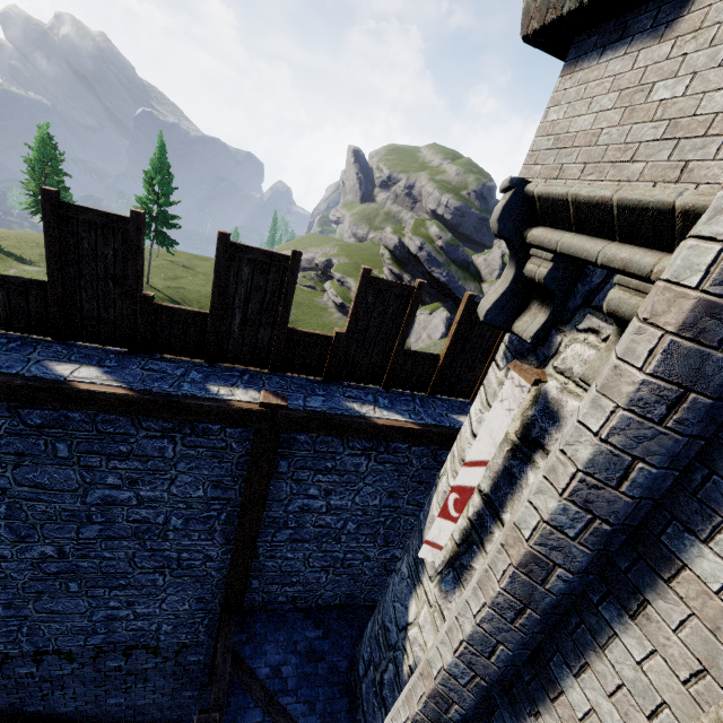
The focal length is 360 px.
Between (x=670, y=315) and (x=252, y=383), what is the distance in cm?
497

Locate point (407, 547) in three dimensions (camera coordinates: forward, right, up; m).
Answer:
(5.90, 0.75, -3.03)

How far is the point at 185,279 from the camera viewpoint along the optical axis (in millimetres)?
49344

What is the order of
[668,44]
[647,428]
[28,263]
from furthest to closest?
[28,263] → [668,44] → [647,428]

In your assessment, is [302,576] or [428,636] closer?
[428,636]

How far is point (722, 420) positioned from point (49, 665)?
10985mm

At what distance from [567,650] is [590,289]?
2.93 m

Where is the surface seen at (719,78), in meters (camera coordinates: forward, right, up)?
(2.03, 2.01, 1.59)

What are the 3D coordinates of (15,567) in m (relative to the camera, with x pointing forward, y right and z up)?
(5.73, -5.48, -3.27)

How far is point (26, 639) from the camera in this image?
21.4 ft

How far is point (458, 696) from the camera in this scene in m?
3.31

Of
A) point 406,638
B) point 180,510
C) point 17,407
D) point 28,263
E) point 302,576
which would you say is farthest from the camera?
point 28,263

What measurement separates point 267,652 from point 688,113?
9153 mm

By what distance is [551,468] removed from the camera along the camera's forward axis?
2562 millimetres

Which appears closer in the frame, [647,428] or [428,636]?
[647,428]

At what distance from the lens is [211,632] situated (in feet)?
24.5

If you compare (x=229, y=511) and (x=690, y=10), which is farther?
(x=229, y=511)

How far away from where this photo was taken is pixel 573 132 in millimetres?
3010

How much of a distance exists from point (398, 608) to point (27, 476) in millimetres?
5673

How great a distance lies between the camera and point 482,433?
3.84m

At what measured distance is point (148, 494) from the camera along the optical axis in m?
5.56

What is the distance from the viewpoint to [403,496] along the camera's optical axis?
21.9ft

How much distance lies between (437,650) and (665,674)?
6.27 ft
